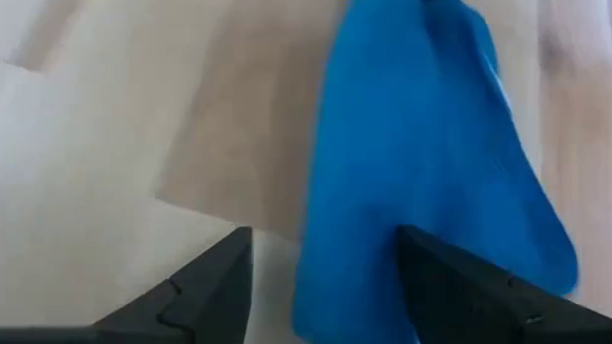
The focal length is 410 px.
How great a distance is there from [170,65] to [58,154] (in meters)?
0.045

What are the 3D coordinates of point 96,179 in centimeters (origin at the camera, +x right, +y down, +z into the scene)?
(-5.9, 0.2, 11.2)

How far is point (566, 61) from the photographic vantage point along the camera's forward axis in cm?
20.5

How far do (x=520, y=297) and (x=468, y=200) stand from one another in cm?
6.9

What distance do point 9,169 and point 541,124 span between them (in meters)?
0.198

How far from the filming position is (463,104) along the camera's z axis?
5.80 inches

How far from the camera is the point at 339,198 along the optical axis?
117mm

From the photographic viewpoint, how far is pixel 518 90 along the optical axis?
0.608 ft

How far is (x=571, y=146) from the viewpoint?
7.17 inches

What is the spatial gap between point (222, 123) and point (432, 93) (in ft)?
0.235

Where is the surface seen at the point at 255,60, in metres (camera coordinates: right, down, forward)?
(-0.018, -0.040, 0.145)

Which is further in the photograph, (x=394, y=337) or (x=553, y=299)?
(x=394, y=337)

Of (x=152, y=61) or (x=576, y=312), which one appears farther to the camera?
(x=152, y=61)

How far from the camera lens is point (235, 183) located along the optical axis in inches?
4.93

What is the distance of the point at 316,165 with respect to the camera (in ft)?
0.392

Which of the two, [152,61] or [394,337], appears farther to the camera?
[152,61]

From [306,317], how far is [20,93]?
0.103m

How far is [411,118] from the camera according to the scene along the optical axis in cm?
13.3

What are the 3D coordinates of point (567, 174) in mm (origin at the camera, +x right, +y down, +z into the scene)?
(108, 1, 175)

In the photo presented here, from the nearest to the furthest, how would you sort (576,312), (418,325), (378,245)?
(576,312) → (418,325) → (378,245)

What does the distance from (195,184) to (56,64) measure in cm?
5.7

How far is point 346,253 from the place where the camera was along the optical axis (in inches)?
4.42

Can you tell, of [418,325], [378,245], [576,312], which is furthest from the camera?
[378,245]
